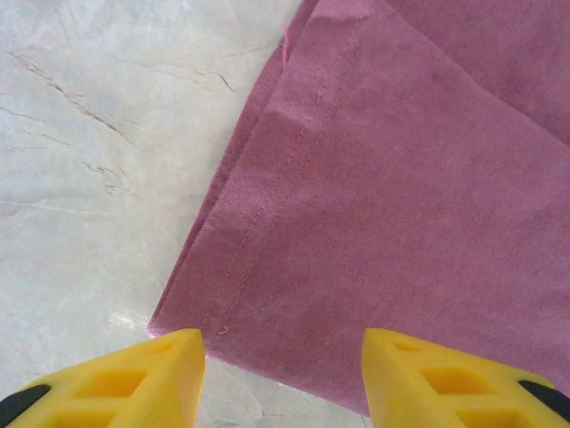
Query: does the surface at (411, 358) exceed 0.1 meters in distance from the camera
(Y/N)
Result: N
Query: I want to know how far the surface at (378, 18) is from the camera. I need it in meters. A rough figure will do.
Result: 0.12 meters or so.
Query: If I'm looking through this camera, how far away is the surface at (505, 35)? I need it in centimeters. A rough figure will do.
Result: The camera is 12 centimeters from the surface at (505, 35).
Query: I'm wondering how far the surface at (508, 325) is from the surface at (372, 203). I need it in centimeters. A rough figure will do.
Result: It comes to 8 centimeters.
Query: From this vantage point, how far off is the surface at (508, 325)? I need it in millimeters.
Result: Close to 140 millimeters.
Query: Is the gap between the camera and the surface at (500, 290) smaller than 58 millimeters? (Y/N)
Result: N
